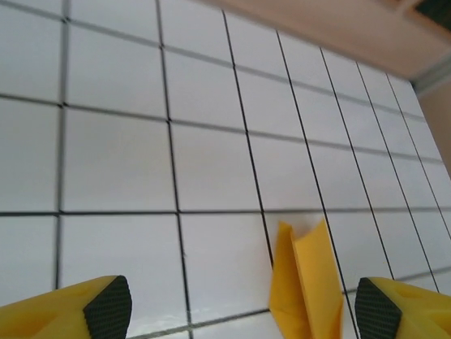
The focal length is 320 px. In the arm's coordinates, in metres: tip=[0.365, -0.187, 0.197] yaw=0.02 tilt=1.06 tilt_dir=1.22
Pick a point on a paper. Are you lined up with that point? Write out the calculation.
Paper: at (306, 300)
Going straight down, the gripper lands at: (100, 322)
Offset right in the picture ≈ 0.170 m
Offset up in the picture ≈ 0.022 m
Picture right, in the arm's axes = (cos(yaw), sin(yaw)) = (cos(0.02), sin(0.02)) = (1.000, 0.020)
Picture up, in the arm's axes = (-sin(yaw), cos(yaw)) = (-0.020, 1.000)
Move = offset right × picture right + offset up × picture up = 0.170 × (1.000, 0.020) + 0.022 × (-0.020, 1.000) = (0.170, 0.025) m
Target = tip + move = (0.365, -0.187) + (0.170, 0.025) = (0.535, -0.162) m
Distance to move = √(0.170² + 0.025²) = 0.172 m
Lined up (within 0.02 m)? 0.172 ≥ 0.02, so no
